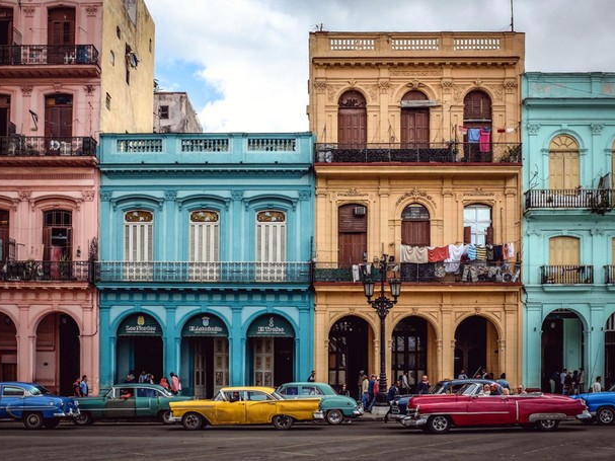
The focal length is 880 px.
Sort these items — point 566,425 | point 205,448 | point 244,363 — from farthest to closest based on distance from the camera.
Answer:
point 244,363, point 566,425, point 205,448

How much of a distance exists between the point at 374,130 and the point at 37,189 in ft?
42.1

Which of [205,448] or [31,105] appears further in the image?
[31,105]

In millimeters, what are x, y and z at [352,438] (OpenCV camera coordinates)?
(1093, 5093, 21519)

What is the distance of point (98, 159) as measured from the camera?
3310 cm

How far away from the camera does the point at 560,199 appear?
32.4 metres

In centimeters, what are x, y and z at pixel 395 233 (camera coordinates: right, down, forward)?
(330, 11, 3285)

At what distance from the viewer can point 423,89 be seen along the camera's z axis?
110ft

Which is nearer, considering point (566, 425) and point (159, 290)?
point (566, 425)

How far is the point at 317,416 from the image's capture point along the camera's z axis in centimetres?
2413

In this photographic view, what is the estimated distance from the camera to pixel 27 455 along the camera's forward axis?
1886 cm

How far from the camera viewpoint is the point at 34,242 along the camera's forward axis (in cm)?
3288

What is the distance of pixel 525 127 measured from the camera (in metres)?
32.9

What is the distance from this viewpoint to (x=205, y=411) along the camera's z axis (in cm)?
2412

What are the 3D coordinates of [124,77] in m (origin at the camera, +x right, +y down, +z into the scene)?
(-7.64, -6.37, 36.54)

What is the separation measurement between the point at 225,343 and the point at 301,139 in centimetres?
835

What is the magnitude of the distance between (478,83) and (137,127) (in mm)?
15071

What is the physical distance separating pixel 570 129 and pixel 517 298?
6.66 m

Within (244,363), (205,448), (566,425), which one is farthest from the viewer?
(244,363)

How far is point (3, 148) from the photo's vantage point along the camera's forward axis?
3294 cm

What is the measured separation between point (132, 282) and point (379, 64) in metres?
12.4

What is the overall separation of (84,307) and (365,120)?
12664 millimetres

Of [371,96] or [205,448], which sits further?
[371,96]
